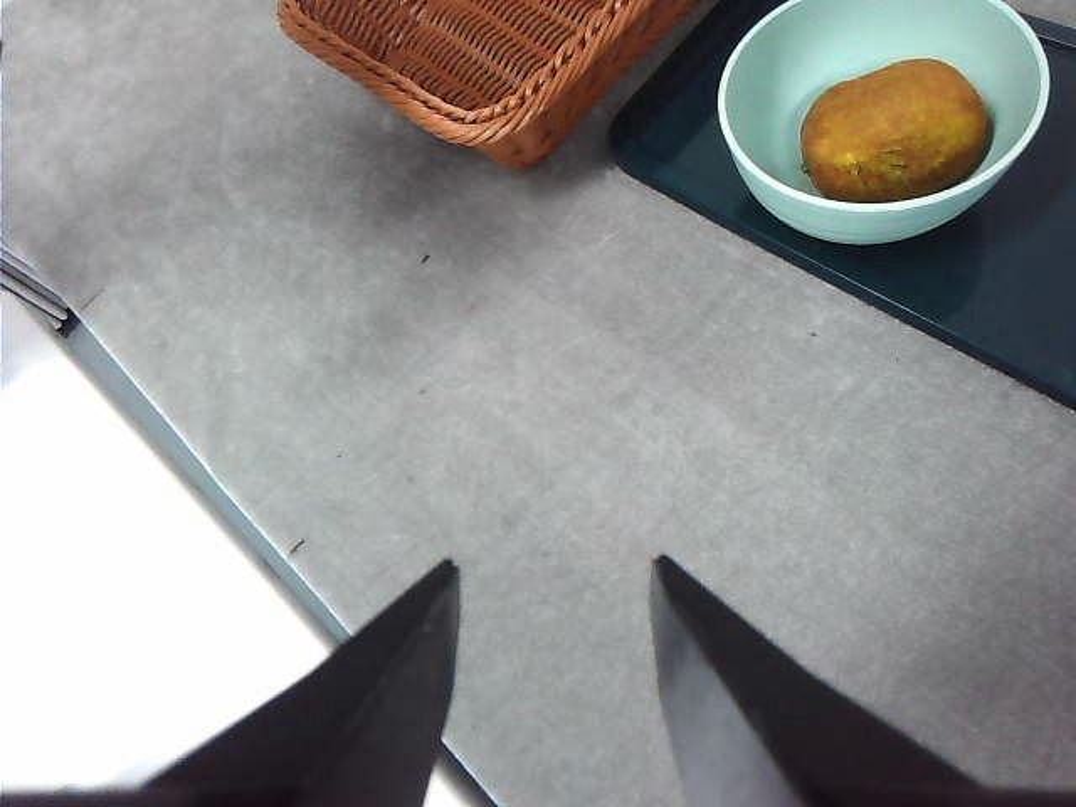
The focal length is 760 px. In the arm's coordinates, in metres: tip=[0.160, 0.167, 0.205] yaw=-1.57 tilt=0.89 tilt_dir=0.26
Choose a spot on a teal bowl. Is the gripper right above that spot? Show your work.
Teal bowl: at (791, 76)
Going straight down, the gripper lands at: (699, 706)
Error right in the picture ≈ 0.066 m
Error up in the picture ≈ 0.259 m
Picture right, in the arm's axes = (cos(yaw), sin(yaw)) = (cos(-1.57), sin(-1.57)) = (0.001, -1.000)
Picture up, in the arm's axes = (-sin(yaw), cos(yaw)) = (1.000, 0.001)
Move = error right · picture right + error up · picture up = 0.066 · (0.001, -1.000) + 0.259 · (1.000, 0.001) = (0.259, -0.066) m
New position = tip + move = (0.160, 0.167) + (0.259, -0.066) = (0.419, 0.101) m
Distance to move = √(0.259² + (-0.066)²) = 0.267 m
Lined up (within 0.02 m)? 0.267 ≥ 0.02, so no
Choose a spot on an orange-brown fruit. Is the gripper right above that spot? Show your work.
Orange-brown fruit: at (895, 128)
Going straight down, the gripper lands at: (699, 706)
Error right in the picture ≈ 0.099 m
Error up in the picture ≈ 0.203 m
Picture right, in the arm's axes = (cos(yaw), sin(yaw)) = (cos(-1.57), sin(-1.57)) = (0.001, -1.000)
Picture up, in the arm's axes = (-sin(yaw), cos(yaw)) = (1.000, 0.001)
Move = error right · picture right + error up · picture up = 0.099 · (0.001, -1.000) + 0.203 · (1.000, 0.001) = (0.203, -0.099) m
New position = tip + move = (0.160, 0.167) + (0.203, -0.099) = (0.363, 0.068) m
Distance to move = √(0.203² + (-0.099)²) = 0.226 m
Lined up (within 0.02 m)? 0.226 ≥ 0.02, so no
